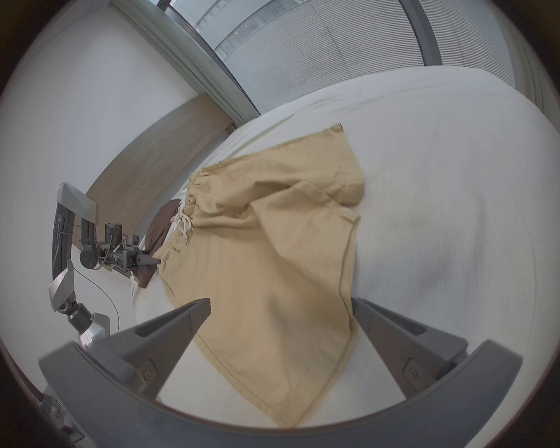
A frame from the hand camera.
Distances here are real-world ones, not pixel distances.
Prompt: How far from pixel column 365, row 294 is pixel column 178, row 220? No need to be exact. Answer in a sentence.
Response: Pixel column 178, row 220 and pixel column 365, row 294 sit about 465 mm from each other.

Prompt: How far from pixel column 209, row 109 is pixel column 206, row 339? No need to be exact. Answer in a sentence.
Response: Pixel column 206, row 339 and pixel column 209, row 109 sit about 1507 mm from each other.

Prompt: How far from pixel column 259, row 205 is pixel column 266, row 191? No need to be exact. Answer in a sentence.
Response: Pixel column 266, row 191 and pixel column 259, row 205 sit about 30 mm from each other.

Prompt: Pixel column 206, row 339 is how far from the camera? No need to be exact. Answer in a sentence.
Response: From where the picture was taken, pixel column 206, row 339 is about 156 mm away.

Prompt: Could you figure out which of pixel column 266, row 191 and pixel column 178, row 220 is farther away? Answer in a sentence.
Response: Of pixel column 266, row 191 and pixel column 178, row 220, the one farther from the camera is pixel column 178, row 220.

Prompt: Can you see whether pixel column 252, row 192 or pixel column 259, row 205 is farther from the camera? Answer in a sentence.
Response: Comparing how far pixel column 252, row 192 and pixel column 259, row 205 are from the camera, the farther is pixel column 252, row 192.

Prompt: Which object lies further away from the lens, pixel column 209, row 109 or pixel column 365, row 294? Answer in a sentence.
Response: Between pixel column 365, row 294 and pixel column 209, row 109, the one that lies farther from the camera is pixel column 209, row 109.

